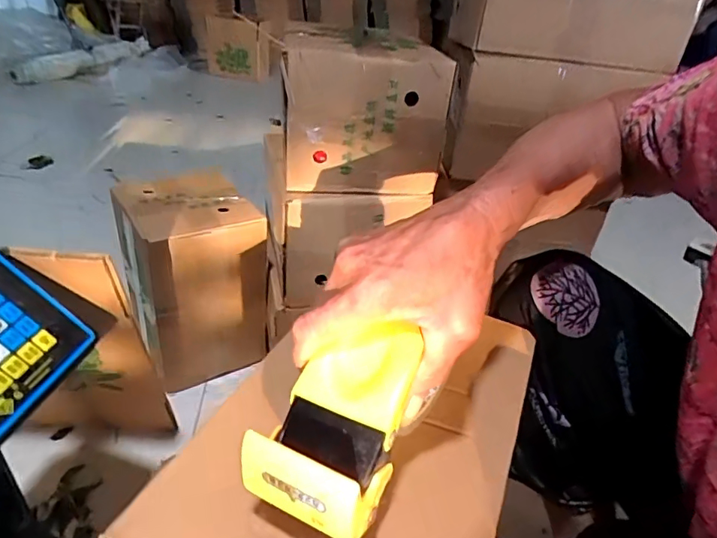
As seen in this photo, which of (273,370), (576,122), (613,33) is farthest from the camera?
(613,33)

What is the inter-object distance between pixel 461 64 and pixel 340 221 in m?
0.29

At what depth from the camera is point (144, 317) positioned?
0.82m

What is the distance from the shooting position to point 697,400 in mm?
314

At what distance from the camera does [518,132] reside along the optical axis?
820mm

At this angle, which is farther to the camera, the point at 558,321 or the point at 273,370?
the point at 558,321

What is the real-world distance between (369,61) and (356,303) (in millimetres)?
518

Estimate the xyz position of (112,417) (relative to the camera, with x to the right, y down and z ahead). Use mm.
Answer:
(-380, 229, 771)

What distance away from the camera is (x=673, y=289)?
75.3cm

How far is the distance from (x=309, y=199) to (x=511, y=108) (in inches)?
14.08

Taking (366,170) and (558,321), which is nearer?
(558,321)

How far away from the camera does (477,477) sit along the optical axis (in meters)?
0.31

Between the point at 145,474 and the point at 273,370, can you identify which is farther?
the point at 145,474

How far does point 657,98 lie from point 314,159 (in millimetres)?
449

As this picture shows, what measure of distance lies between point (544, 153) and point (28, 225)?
1704 mm

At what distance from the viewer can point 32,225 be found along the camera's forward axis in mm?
1597

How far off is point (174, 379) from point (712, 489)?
77.6cm

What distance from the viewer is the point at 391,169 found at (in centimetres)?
73.3

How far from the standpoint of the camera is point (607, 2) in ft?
2.49

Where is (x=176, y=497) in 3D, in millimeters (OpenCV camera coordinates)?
(-102, 128, 280)

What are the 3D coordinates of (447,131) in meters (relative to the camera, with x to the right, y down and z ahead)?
(0.132, -0.203, 0.736)

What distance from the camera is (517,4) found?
72.6 cm

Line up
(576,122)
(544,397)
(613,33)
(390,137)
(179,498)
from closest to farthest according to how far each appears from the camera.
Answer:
(179,498) < (576,122) < (544,397) < (390,137) < (613,33)
